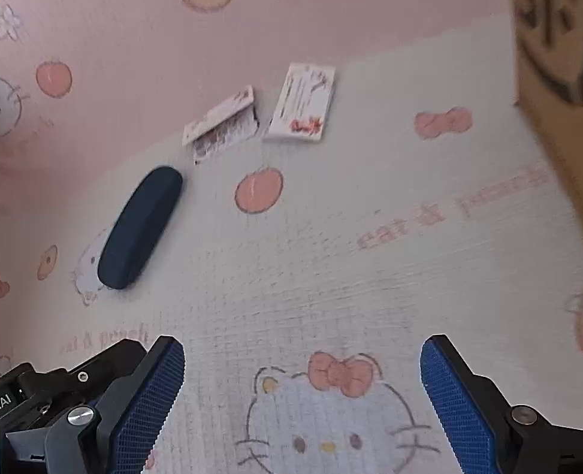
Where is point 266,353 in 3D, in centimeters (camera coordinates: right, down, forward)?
(-2.0, 9.4, 28.7)

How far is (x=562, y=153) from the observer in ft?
0.719

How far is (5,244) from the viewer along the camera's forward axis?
541 millimetres

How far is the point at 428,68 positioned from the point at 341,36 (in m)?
0.117

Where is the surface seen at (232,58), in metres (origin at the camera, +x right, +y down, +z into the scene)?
(-0.078, -0.231, 0.435)

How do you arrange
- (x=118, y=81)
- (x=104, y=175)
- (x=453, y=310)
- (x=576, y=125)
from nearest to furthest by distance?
(x=576, y=125) < (x=453, y=310) < (x=118, y=81) < (x=104, y=175)

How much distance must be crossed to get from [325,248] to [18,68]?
0.536 meters

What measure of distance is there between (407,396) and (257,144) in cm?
30.6

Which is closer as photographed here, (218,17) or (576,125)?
(576,125)

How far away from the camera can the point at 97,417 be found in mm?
72

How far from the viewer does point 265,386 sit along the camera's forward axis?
273 mm

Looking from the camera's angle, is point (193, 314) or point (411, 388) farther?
point (193, 314)

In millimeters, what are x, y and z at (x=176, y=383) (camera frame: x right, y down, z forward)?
(-37, 46, 106)

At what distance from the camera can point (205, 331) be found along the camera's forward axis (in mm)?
322

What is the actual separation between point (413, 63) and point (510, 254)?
24.7 cm

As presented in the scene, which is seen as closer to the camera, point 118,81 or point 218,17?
point 218,17

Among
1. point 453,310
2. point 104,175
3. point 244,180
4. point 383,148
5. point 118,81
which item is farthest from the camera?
point 104,175

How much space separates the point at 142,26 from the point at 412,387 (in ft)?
1.648

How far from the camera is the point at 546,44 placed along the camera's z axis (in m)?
0.176

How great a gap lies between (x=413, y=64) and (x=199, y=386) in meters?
0.397

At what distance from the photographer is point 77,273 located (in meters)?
0.453

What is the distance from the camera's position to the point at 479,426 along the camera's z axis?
0.069 meters

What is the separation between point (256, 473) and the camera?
0.239m
